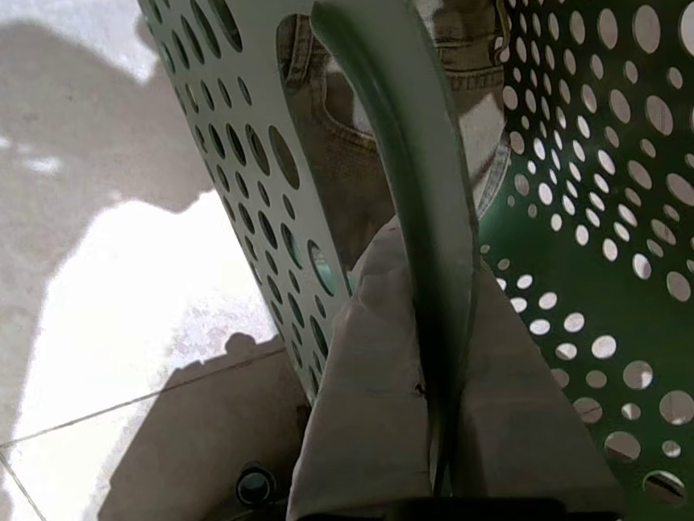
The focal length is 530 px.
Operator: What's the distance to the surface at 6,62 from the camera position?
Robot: 411 mm.
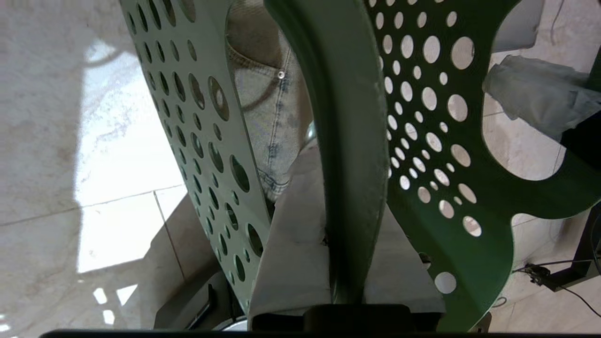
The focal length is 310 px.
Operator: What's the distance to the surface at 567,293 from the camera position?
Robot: 953 mm.
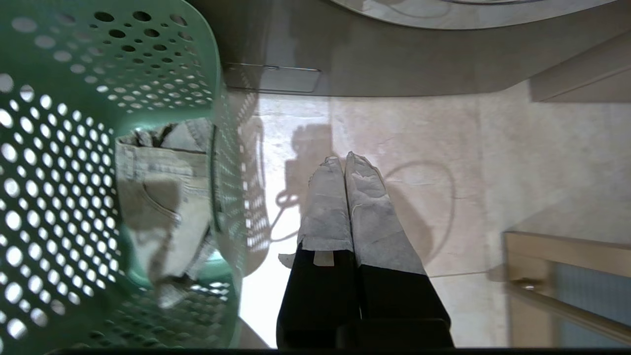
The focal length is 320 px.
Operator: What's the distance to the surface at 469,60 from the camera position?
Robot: 517 mm.
